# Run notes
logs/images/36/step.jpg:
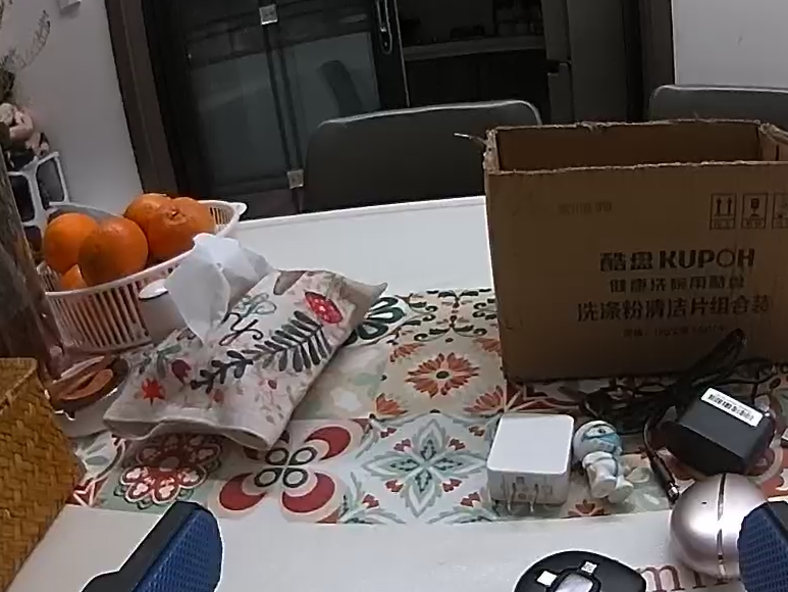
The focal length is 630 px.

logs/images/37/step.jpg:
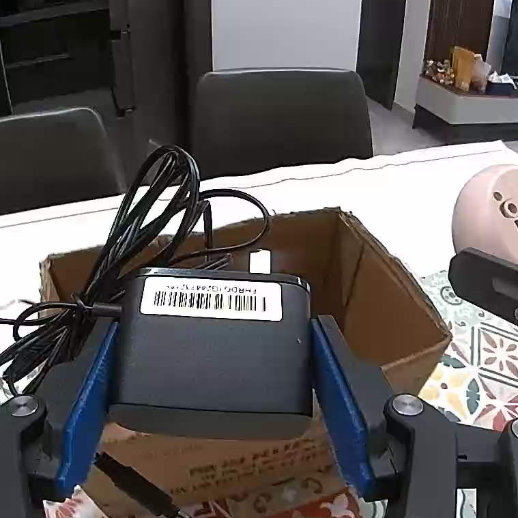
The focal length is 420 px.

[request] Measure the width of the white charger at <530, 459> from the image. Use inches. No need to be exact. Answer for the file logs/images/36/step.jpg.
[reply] Approximately 2in.
